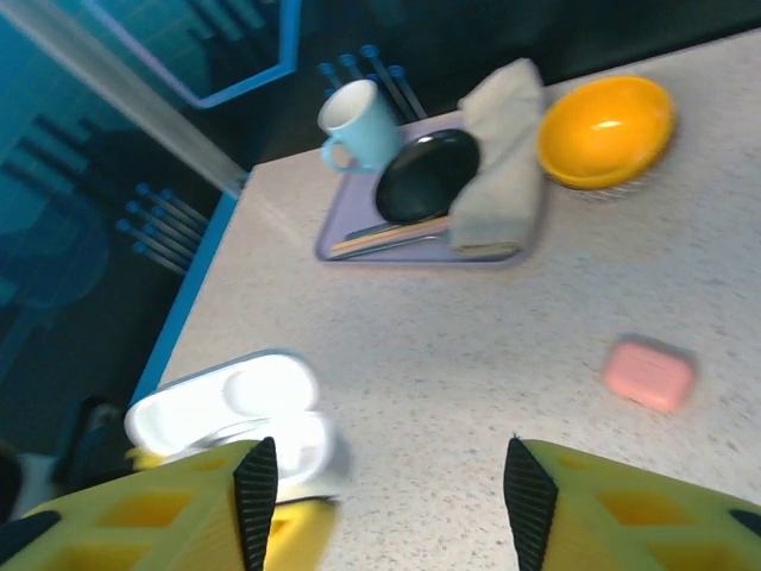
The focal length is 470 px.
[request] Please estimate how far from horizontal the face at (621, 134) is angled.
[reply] 30°
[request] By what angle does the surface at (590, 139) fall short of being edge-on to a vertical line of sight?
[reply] 59°
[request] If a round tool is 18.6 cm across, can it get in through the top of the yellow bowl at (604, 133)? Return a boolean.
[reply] false
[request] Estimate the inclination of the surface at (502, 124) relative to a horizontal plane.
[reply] 28°
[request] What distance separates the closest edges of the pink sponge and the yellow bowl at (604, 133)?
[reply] 12.6 cm
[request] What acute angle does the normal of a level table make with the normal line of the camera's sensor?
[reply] 44°
